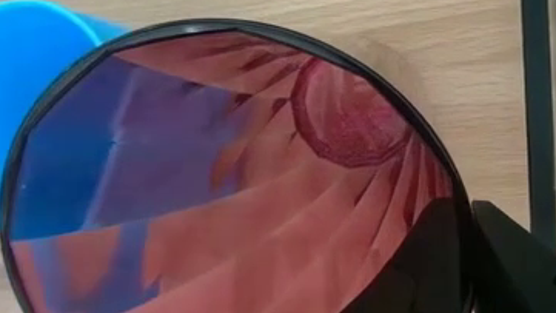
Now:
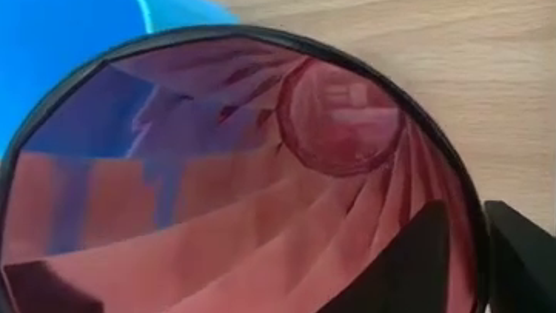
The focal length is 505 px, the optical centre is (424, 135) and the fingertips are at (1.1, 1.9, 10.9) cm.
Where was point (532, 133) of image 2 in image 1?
[506, 153]
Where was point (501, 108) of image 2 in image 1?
[474, 130]
